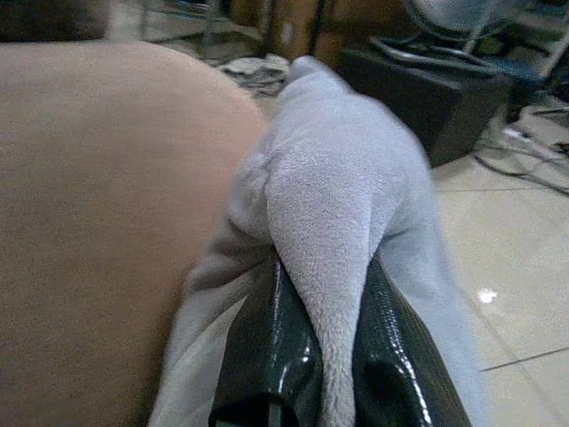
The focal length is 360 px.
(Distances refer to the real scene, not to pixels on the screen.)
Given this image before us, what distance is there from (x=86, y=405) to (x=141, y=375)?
0.028 metres

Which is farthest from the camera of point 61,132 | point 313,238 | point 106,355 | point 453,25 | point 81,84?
point 453,25

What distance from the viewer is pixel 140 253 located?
0.236 meters

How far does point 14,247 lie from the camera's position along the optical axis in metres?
0.213

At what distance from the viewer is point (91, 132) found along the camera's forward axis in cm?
30.4

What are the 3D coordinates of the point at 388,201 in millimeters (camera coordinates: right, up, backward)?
(23, 3, -84)

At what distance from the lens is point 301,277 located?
6.6 cm

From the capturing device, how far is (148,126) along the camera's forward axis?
1.100ft

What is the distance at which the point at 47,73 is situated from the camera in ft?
1.249

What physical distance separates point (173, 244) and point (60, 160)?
0.111 meters

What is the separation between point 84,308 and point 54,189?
9.4cm

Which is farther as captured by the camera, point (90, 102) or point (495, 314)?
point (495, 314)

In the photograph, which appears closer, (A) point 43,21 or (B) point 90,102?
(B) point 90,102

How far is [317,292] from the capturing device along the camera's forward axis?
2.47 inches

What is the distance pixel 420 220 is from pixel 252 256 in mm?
56

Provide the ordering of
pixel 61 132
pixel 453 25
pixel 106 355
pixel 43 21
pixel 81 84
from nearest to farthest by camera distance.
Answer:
pixel 106 355 < pixel 61 132 < pixel 81 84 < pixel 43 21 < pixel 453 25

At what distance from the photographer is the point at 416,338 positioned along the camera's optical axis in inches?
2.38

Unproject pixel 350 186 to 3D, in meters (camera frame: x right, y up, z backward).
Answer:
(0.013, 0.006, -0.078)

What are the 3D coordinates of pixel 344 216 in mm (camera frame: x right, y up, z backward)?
(11, 0, -71)

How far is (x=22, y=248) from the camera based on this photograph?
21.3cm

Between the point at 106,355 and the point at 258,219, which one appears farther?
the point at 106,355

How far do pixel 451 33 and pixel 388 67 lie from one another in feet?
0.783

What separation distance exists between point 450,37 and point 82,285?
1209 millimetres
